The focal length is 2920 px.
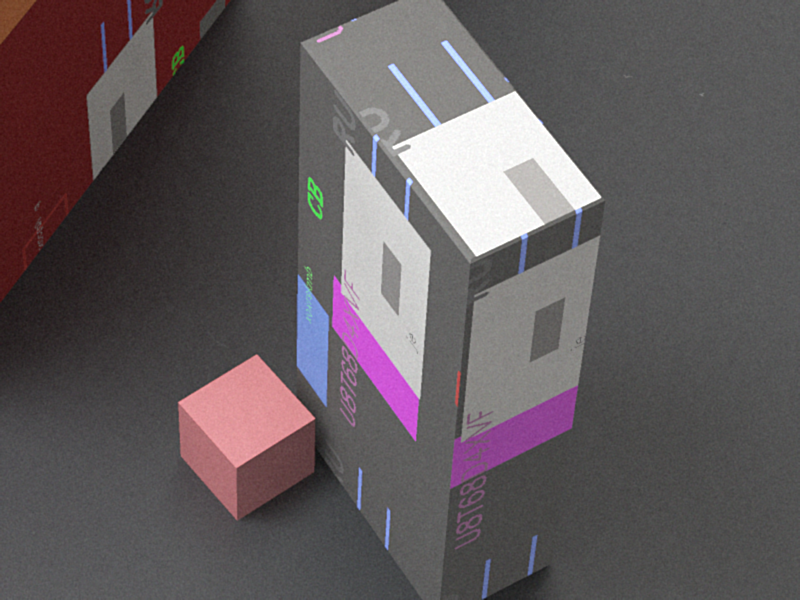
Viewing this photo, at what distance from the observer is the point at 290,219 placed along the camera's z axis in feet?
3.16

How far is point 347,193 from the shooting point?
78.7cm

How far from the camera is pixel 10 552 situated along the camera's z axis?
0.88 m

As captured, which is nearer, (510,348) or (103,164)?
(510,348)

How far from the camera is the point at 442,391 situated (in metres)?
0.79

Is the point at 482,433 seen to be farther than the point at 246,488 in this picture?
No

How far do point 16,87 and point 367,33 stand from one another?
0.15 m

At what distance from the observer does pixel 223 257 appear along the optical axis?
0.95m

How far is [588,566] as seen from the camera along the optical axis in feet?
2.91

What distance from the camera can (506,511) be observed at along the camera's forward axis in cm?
84.4

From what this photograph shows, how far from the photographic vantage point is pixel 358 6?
1.02 meters

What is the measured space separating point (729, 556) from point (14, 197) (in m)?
0.25

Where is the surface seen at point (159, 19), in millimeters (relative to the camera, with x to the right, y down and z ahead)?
(-79, -93, 964)

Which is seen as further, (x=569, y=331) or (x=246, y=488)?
(x=246, y=488)

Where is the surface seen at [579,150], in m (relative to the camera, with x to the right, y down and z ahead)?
(0.061, -0.050, 0.984)

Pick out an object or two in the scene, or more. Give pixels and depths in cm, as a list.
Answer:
- cube [247,437]: 87.6 cm

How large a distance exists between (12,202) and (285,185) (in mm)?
101

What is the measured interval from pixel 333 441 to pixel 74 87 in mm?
141
